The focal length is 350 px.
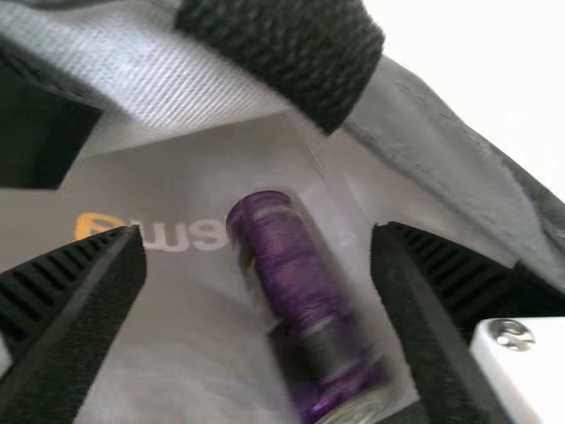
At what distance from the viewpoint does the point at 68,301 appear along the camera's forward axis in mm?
78

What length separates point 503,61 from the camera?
0.25m

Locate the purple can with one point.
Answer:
[296, 275]

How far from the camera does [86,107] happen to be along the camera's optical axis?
2.95 inches

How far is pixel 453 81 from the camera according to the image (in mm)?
280

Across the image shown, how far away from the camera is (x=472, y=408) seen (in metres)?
0.06

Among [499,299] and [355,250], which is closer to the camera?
[499,299]

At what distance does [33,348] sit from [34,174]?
3.6 cm

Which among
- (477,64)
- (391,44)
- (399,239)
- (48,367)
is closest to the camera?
(48,367)

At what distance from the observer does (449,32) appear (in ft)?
0.88

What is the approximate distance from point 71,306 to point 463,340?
84mm

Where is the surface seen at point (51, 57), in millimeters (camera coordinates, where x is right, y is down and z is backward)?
(-49, -33, -73)

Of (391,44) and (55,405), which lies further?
(391,44)

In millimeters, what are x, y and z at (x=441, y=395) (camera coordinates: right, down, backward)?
(32, 37, -69)

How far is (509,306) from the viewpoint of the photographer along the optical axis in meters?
0.07

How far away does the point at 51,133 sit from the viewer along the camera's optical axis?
0.237 ft
